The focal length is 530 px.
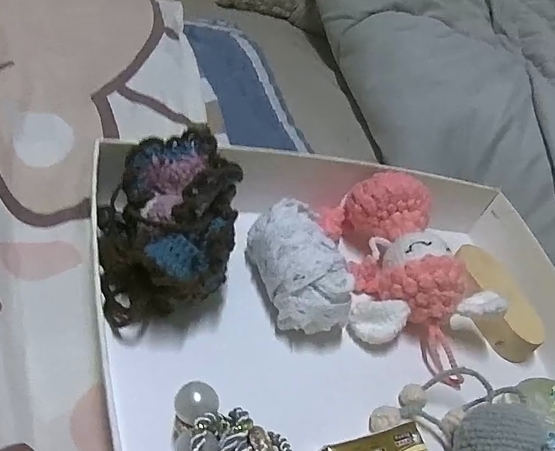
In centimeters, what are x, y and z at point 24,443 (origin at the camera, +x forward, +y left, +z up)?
(18.7, 10.6, -8.6)

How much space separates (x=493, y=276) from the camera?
0.36m

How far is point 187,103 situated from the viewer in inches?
15.51

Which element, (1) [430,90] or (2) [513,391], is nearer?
(2) [513,391]

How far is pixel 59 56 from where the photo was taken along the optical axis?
1.314 ft

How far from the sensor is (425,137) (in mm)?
463

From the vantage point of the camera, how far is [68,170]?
0.32 meters

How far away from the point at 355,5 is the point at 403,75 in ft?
0.44

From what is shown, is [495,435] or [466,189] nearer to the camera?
[495,435]

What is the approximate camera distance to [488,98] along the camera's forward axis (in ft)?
1.53

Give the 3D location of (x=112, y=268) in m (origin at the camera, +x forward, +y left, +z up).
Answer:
(0.243, 0.078, -0.019)

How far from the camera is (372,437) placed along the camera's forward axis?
221 mm

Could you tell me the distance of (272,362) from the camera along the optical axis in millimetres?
264

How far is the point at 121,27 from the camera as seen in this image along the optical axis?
1.490 ft

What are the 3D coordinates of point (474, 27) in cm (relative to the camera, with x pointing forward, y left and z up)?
(56.4, -22.8, 24.5)

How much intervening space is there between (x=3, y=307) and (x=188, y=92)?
0.773ft

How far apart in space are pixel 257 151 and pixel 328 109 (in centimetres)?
24.9

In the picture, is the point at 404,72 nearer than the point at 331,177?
No

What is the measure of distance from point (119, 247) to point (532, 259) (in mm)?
298

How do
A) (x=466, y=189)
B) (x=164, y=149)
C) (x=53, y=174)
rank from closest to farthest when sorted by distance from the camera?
(x=164, y=149) < (x=53, y=174) < (x=466, y=189)

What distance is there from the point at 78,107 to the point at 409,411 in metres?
0.30

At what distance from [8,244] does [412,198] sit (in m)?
0.24

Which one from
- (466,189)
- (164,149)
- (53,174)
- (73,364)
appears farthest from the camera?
(466,189)
